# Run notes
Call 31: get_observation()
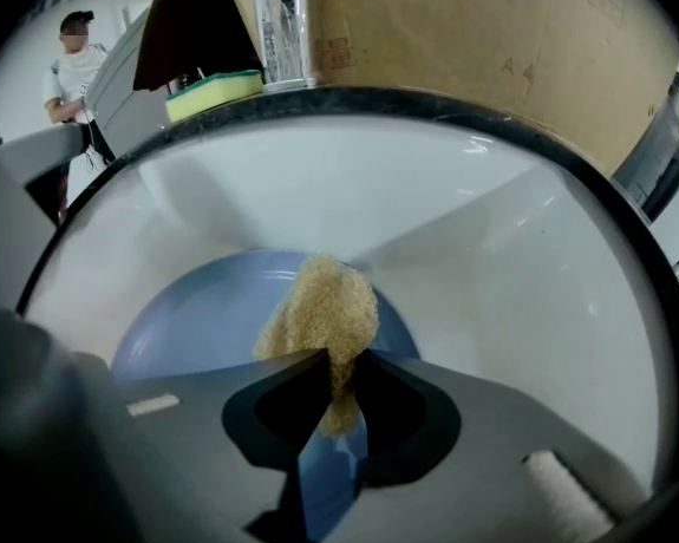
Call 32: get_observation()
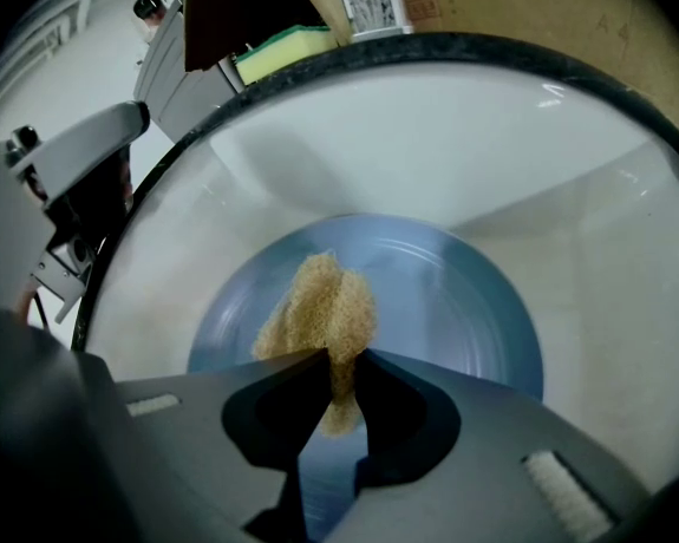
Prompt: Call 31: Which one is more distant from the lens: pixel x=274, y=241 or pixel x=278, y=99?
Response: Pixel x=274, y=241.

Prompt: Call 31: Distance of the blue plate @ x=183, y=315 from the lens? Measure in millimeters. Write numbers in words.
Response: One hundred forty-six millimetres.

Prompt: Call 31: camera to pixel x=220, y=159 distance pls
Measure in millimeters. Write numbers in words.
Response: One hundred nineteen millimetres.

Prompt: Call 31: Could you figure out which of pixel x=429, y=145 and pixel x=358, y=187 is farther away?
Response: Pixel x=358, y=187.

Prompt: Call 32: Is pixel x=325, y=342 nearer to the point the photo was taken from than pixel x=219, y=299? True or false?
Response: True.

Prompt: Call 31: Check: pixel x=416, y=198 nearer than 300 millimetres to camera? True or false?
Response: True.

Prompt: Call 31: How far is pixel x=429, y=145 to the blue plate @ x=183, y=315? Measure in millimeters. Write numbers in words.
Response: Two hundred forty-eight millimetres.

